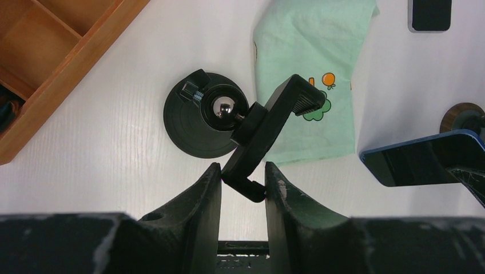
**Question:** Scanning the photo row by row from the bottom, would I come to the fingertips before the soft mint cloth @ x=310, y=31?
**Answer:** Yep.

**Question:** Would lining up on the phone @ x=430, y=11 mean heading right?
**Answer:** Yep

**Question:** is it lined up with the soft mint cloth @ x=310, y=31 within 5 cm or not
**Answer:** Nope

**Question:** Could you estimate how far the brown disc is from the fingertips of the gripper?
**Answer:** The brown disc is 44.7 cm away.

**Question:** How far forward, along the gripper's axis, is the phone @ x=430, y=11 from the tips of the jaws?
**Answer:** 30.8 cm or so.

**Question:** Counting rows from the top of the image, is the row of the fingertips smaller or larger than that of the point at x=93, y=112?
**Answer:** The row number is larger for the fingertips.

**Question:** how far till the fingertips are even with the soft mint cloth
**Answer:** Around 22.7 cm forward.

